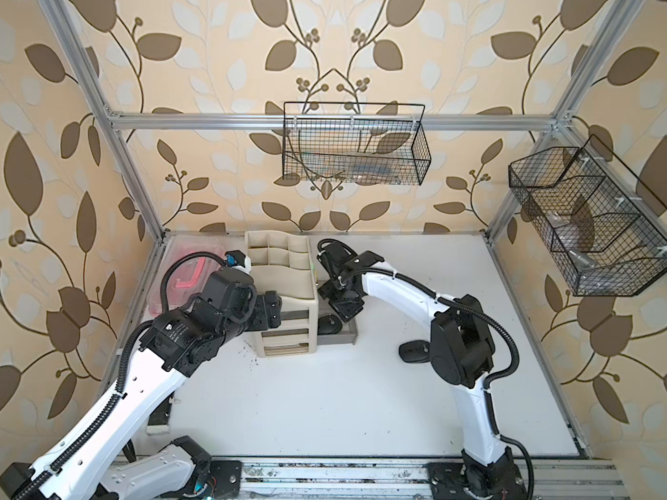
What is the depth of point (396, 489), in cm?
73.9
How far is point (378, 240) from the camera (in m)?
1.22
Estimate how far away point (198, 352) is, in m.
0.46
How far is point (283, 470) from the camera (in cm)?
76.6
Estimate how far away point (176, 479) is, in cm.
60.4
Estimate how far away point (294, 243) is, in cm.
88.7
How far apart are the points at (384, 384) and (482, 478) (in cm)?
30.2
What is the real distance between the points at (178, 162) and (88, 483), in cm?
88.0
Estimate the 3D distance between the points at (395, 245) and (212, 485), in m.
0.90
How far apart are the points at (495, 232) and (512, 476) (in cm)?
78.3
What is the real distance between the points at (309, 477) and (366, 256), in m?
0.50
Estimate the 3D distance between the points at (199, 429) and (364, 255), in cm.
59.2
